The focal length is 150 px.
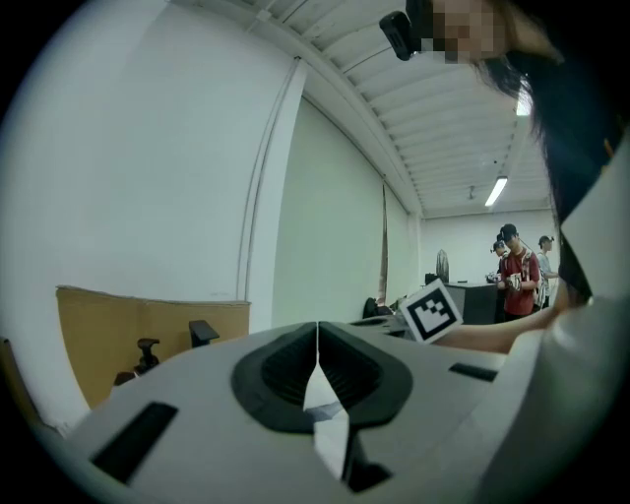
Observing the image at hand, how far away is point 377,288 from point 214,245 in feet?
6.101

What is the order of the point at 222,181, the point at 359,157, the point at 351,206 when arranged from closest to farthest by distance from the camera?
the point at 222,181 → the point at 351,206 → the point at 359,157

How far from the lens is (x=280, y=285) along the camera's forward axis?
2.421 feet

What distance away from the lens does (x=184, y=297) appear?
32.6 cm

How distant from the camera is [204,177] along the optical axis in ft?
1.230

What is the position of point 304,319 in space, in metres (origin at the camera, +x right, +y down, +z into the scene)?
(-0.072, 0.426, 0.866)

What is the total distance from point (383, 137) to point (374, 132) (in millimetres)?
167

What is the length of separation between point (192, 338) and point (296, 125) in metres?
1.262

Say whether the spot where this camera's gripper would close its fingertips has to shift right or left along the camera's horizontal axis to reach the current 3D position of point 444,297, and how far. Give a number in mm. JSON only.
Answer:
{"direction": "right", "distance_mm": 155}

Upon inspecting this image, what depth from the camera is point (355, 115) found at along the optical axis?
116.1cm

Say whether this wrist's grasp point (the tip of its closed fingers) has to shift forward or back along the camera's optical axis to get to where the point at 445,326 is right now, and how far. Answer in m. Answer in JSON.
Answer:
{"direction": "forward", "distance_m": 0.028}

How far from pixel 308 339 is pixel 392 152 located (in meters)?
2.372

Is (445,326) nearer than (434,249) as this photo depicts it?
Yes

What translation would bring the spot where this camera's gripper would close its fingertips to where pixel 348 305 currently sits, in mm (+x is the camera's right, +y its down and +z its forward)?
(289, 449, 1176)

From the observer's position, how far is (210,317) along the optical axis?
1.137 feet

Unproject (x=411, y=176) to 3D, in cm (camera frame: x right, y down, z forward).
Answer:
(178.2, -138.2, 231.7)

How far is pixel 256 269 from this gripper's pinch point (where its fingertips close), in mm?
420

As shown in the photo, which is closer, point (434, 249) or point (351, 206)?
point (351, 206)

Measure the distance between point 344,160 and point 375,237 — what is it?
947mm

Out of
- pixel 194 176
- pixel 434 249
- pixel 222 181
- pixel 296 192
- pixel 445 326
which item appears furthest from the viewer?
pixel 434 249

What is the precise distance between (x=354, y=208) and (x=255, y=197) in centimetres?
108.4

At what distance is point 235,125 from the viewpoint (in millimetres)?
433

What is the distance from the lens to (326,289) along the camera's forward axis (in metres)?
1.044

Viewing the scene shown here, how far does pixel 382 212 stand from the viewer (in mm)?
1948

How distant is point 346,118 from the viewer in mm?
1194

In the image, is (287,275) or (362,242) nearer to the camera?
(287,275)

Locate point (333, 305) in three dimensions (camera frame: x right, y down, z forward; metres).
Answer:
(0.131, 0.427, 1.102)
